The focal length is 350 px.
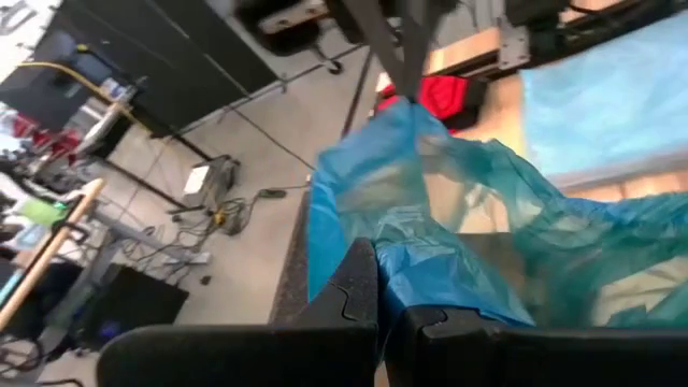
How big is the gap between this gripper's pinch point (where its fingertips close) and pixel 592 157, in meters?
0.503

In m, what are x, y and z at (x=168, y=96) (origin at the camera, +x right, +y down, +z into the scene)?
(-1.863, -1.054, 3.604)

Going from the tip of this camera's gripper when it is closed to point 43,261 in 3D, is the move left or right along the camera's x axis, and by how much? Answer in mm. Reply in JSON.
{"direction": "left", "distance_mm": 1558}

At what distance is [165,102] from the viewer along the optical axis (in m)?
3.662

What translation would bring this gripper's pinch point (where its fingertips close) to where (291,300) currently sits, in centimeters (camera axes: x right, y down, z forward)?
(-16.3, 26.8, 85.7)

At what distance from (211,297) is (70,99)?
157.4 cm

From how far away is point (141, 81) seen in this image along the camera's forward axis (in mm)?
2443

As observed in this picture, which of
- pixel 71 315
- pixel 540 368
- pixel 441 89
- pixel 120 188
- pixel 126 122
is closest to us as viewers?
pixel 540 368

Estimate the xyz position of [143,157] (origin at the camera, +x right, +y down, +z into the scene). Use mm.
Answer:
(-2003, -392, 3403)

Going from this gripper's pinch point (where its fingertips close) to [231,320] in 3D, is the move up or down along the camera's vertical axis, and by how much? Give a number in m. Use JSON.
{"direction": "down", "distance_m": 0.692}

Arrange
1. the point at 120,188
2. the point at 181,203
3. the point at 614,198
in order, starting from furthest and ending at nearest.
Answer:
the point at 120,188
the point at 181,203
the point at 614,198

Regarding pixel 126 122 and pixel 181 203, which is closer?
pixel 126 122

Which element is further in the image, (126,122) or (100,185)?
(126,122)

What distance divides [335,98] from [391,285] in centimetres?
271.2

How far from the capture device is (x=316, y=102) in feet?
9.282

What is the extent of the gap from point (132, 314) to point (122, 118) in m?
1.370

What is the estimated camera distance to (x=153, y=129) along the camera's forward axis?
2.736m

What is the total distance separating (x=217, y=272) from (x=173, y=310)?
0.385 metres

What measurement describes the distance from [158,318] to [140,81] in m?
1.639

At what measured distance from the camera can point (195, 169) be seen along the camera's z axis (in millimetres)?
3189

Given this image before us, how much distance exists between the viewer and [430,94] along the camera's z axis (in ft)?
2.254

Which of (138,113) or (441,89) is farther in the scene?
(138,113)

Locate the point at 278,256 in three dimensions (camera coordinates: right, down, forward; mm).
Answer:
(-403, 350, 2065)

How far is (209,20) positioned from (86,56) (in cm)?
114.7

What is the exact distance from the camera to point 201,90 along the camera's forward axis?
358.3 cm

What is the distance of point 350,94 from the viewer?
256.8 centimetres

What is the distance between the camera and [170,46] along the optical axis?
319.1 centimetres
